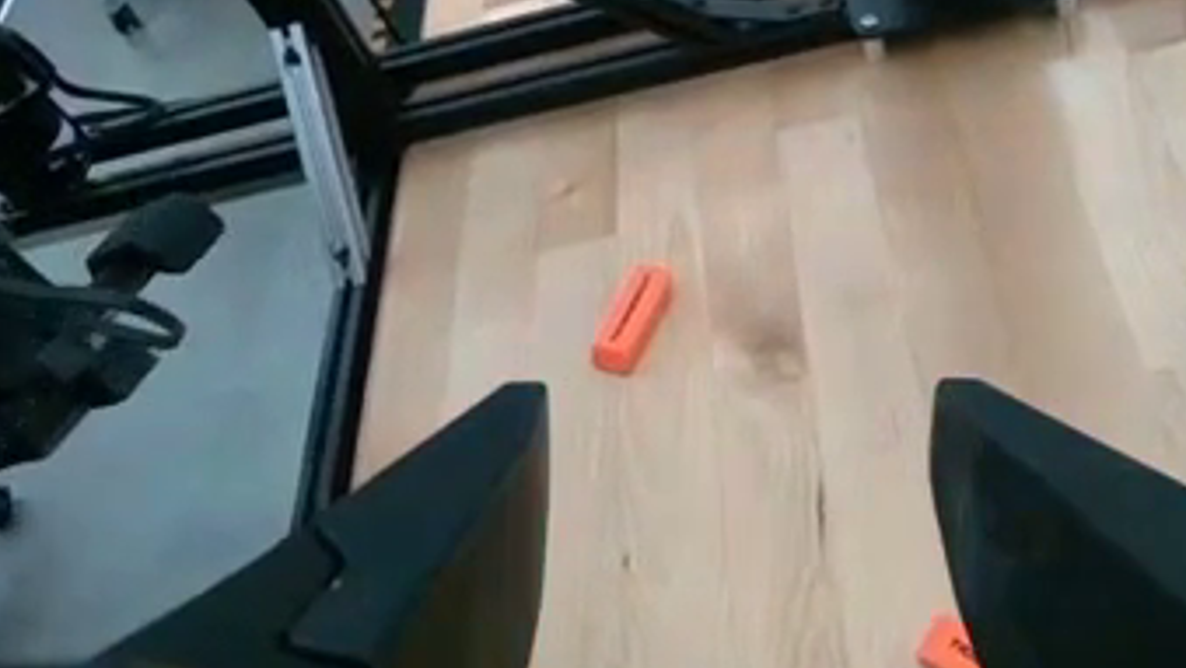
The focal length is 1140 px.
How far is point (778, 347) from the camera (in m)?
0.55
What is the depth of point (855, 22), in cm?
64.0
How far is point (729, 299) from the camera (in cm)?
57.7
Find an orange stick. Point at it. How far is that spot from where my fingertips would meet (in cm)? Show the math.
Where the fingertips would meet: pixel (757, 432), depth ≈ 10.9 cm
Orange stick: pixel (645, 292), depth ≈ 57.9 cm
Ahead = object depth - fingertip depth = 57.9 - 10.9 = 47.0 cm
Right of the fingertips ≈ -1.1 cm
Down from the fingertips ≈ 0.8 cm
Total distance = √(ahead² + right² + down²) = √(47.0² + (-1.1)² + 0.8²) = 47.0 cm
